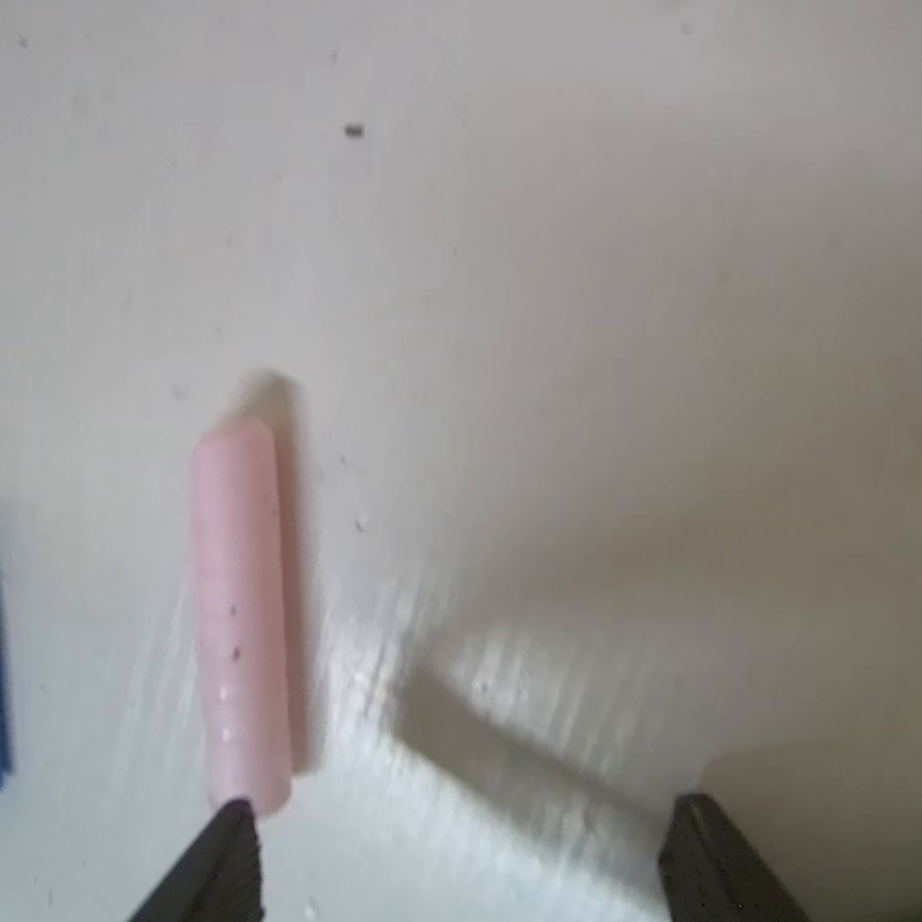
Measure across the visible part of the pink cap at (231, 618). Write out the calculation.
Physical span ≈ 1.3 cm
Opposite edges: (197, 620), (287, 615)
Apparent span = √((287 - 197)² + (620 - 615)²) = 90 px
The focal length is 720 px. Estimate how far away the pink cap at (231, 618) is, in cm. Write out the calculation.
Depth = focal length · physical span / apparent span = 720 · 1.3 / 90 = 10.4 cm
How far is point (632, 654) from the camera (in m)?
0.097
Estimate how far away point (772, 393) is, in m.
0.088
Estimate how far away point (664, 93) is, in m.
0.089
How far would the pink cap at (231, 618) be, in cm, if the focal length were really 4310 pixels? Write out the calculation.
Depth = focal length · physical span / apparent span = 4310 · 1.3 / 90 = 62.3 cm
